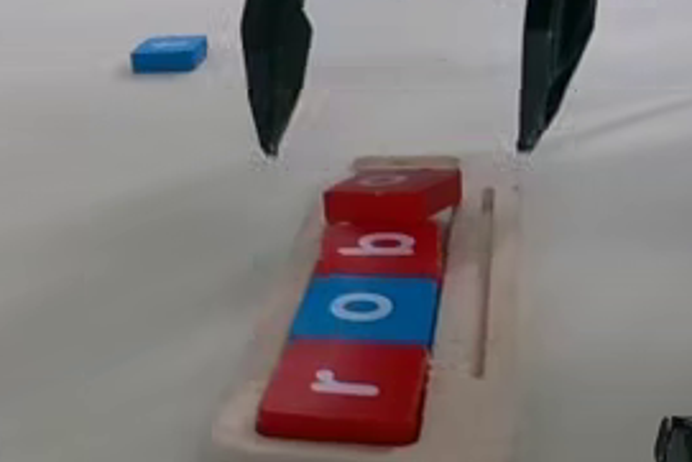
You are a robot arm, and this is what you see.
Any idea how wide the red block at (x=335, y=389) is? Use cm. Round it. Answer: 3 cm
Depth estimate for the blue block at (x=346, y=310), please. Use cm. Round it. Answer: 23 cm
